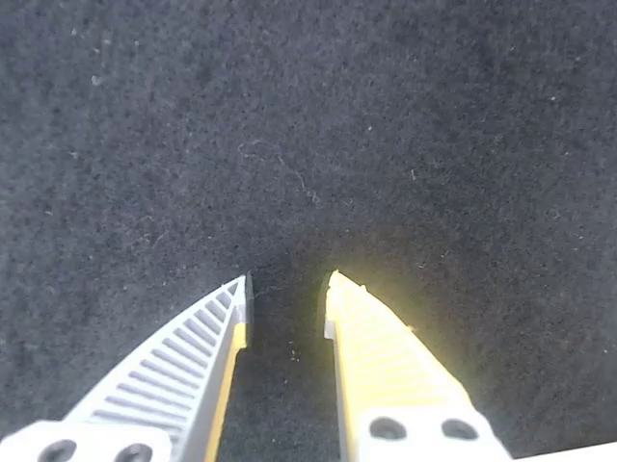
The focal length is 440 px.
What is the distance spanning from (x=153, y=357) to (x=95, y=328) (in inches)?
1.37

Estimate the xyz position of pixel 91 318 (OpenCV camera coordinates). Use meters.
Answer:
(-0.052, 0.023, 0.111)

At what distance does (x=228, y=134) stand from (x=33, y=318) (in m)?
0.066

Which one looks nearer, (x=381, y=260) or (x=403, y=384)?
(x=403, y=384)

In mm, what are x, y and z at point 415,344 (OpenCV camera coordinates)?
(24, 24, 89)

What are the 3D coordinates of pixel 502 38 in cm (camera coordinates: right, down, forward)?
(5.1, -4.6, 10.9)

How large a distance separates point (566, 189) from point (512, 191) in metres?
0.016

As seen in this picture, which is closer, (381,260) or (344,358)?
(344,358)

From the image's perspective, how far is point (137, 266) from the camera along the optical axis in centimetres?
10.9

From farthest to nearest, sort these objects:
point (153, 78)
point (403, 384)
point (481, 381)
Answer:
point (481, 381), point (153, 78), point (403, 384)

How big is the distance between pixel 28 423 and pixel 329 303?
85 mm

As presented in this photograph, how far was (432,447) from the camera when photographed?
0.065m

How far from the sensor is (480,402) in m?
0.130

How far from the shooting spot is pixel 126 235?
107 millimetres

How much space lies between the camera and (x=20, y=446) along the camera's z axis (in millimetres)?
62

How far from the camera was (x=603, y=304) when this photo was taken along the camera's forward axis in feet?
0.417

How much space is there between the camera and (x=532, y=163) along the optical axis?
0.117 meters

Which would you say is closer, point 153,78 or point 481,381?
point 153,78

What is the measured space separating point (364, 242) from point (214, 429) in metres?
0.058

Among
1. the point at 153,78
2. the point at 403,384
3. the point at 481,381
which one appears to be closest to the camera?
the point at 403,384

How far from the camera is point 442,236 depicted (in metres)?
0.118

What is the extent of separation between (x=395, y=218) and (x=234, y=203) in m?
0.042

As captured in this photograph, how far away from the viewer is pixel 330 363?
0.122m
